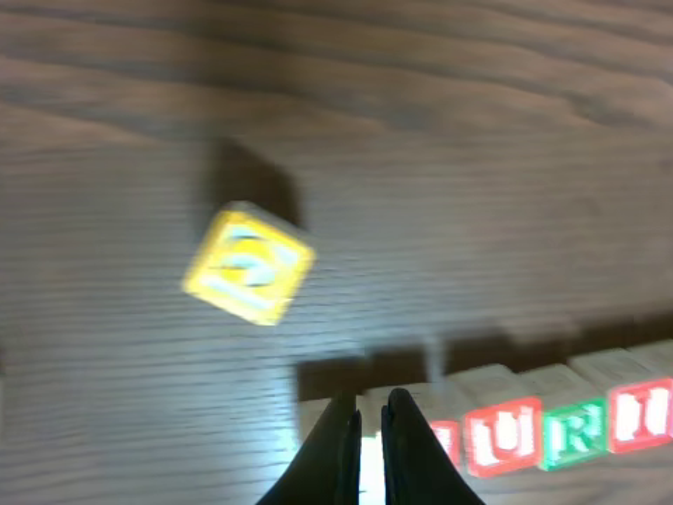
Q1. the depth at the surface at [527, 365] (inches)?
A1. Close to 8.0 in.

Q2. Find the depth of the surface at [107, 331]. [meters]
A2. Its depth is about 0.179 m.

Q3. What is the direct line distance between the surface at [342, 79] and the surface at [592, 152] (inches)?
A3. It comes to 4.3 in.

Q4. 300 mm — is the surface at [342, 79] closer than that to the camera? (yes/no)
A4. yes

